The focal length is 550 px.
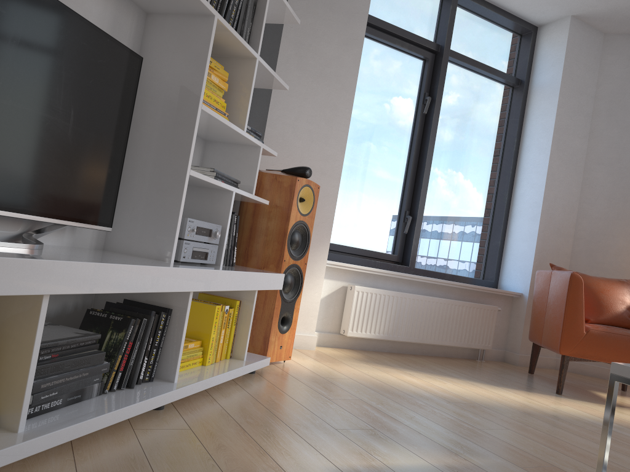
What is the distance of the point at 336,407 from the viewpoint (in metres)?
2.29

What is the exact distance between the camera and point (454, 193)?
15.5 ft

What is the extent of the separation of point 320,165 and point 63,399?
2389 millimetres

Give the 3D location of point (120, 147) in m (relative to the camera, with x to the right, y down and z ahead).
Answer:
(-0.67, -0.31, 1.90)

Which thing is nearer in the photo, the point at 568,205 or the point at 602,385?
the point at 602,385

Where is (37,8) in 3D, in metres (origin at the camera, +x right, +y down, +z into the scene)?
(-0.76, -0.62, 1.49)

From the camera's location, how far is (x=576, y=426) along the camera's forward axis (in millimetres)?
2675

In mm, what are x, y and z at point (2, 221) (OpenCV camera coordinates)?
(-935, -43, 1634)

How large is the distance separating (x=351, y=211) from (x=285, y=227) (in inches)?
58.1

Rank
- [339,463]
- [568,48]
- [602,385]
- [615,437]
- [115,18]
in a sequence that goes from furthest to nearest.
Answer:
[568,48] > [602,385] > [615,437] > [115,18] > [339,463]

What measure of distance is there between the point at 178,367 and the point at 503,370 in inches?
117

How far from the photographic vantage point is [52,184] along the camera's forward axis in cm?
163

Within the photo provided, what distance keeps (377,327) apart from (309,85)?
174 cm

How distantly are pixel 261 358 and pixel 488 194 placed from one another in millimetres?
3069

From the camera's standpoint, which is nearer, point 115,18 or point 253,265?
point 115,18

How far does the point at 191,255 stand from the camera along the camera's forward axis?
214 centimetres

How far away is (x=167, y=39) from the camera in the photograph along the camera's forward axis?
6.83 ft

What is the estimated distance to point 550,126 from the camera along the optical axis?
4635 millimetres

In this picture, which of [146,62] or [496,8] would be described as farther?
[496,8]

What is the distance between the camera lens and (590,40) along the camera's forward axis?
4.77 metres

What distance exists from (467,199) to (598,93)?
1.50 metres

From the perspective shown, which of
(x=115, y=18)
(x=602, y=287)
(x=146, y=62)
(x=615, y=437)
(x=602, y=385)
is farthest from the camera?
(x=602, y=385)

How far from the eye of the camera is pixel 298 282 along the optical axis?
3004mm
